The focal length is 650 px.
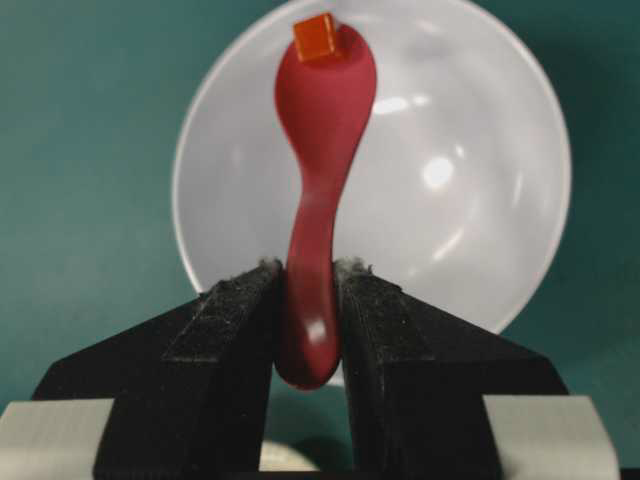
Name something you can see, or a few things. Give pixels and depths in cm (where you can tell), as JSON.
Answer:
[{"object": "white bowl", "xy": [470, 170], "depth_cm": 27.5}, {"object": "small red block", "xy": [315, 37]}, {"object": "pink spoon", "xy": [325, 150]}]

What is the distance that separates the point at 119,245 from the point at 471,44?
8.29 inches

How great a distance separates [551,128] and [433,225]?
0.073 meters

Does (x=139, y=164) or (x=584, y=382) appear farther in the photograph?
(x=139, y=164)

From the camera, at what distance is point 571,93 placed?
28.4 cm

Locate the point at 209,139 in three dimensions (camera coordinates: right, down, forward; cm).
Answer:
(-4.5, -4.6, 27.2)

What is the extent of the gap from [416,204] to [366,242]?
0.093 ft

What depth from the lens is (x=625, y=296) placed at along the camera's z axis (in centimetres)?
27.1

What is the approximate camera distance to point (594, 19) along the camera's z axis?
28.3cm

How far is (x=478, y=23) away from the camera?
9.06 inches

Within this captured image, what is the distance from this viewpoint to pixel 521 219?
24.4 centimetres

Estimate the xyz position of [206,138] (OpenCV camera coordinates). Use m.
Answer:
(-0.046, -0.046, 0.271)

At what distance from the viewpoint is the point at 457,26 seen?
23.9 centimetres

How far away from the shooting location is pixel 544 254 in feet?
0.735

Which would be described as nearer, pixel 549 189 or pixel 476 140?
pixel 549 189

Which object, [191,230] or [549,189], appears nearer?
[549,189]

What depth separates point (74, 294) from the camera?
35.7cm

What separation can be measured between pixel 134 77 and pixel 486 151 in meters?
0.200
